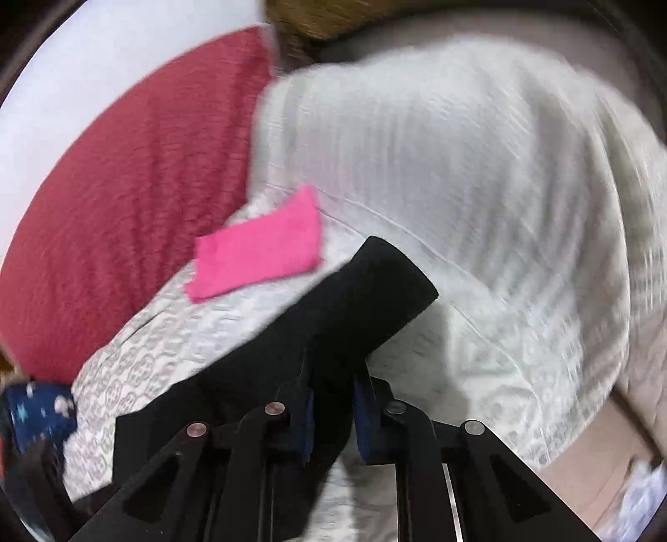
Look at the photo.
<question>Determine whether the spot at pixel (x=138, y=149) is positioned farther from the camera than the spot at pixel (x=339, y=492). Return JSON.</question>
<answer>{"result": true}</answer>
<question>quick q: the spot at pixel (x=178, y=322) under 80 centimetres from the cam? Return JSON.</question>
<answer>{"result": true}</answer>
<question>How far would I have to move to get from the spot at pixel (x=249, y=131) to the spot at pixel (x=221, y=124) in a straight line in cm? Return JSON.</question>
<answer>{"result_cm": 6.3}</answer>
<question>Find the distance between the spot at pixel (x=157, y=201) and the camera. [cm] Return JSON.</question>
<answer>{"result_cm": 43.5}</answer>
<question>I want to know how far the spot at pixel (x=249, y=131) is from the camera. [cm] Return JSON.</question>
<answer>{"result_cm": 46.0}</answer>
